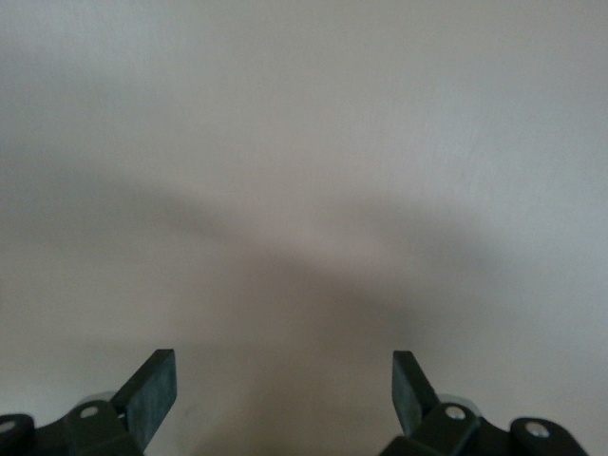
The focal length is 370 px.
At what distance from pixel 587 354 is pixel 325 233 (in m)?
0.335

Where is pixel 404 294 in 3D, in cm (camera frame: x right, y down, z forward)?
(9.8, 6.3, 37.1)

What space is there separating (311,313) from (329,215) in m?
0.102

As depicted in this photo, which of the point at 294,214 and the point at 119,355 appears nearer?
the point at 294,214

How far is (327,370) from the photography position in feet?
1.282

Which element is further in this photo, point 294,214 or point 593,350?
point 593,350

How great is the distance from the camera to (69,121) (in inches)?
11.95

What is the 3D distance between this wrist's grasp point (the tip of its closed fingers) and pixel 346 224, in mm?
201

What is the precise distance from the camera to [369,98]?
31.6 centimetres

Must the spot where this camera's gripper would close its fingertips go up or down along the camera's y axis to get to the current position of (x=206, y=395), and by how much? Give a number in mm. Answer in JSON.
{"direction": "down", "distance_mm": 111}

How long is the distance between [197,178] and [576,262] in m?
0.386

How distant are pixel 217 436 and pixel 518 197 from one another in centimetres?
40.2

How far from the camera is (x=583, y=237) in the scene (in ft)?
1.209

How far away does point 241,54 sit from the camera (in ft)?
0.983

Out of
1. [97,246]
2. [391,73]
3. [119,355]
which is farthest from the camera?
[119,355]

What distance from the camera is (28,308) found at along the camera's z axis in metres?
0.346

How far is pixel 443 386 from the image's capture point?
1.341 feet

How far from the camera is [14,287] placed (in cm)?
33.9

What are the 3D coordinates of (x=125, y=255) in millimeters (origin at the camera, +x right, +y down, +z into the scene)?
(-167, 21, 339)

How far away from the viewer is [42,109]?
300mm

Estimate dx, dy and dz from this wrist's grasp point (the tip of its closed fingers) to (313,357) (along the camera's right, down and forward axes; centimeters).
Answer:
(1.7, 6.9, 22.0)

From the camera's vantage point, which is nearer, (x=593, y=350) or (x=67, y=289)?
(x=67, y=289)

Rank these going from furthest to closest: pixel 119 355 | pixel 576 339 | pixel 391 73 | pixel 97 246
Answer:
pixel 576 339 > pixel 119 355 > pixel 97 246 > pixel 391 73

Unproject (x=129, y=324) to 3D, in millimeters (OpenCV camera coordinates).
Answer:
(-174, 90, 358)

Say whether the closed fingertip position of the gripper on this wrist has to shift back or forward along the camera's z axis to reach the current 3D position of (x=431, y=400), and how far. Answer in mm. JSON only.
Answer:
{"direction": "back", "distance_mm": 49}

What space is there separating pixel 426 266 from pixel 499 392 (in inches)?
7.41

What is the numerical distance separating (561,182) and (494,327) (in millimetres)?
161
